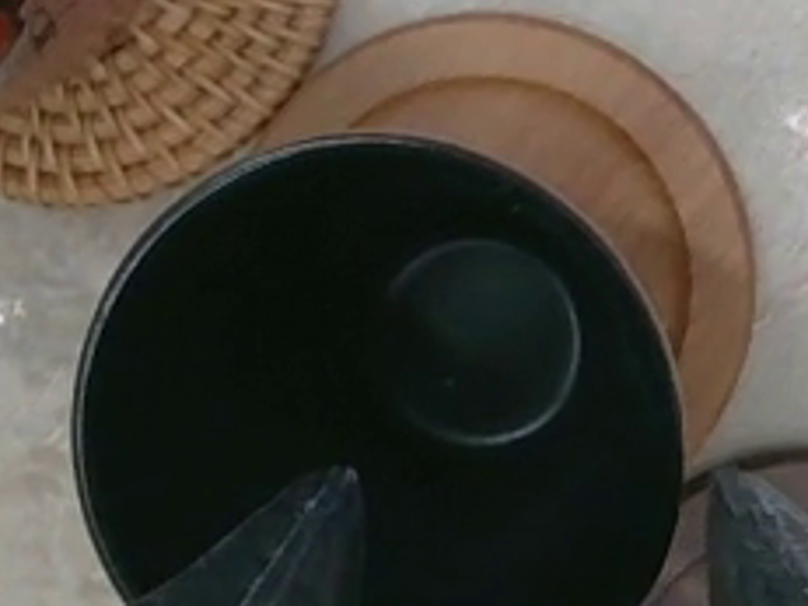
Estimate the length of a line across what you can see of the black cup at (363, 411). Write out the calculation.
True size ≈ 6.7 cm
Opposite edges: (123, 264), (648, 587)
Size in the image = √((648 − 123)² + (587 − 264)²) = 616 px
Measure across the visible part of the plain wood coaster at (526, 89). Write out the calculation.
True size ≈ 7.8 cm
Opposite edges: (369, 41), (752, 323)
Size in the image = √((752 − 369)² + (323 − 41)²) = 476 px
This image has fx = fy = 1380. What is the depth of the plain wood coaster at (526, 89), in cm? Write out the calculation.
Distance from the camera = focal length × true size / size in the image = 1380 × 7.8 / 476 = 22.6 cm
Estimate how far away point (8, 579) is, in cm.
25.5
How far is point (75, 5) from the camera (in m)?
0.186
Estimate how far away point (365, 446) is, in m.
0.217
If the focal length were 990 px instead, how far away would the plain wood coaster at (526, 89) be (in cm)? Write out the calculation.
Distance from the camera = focal length × true size / size in the image = 990 × 7.8 / 476 = 16.2 cm
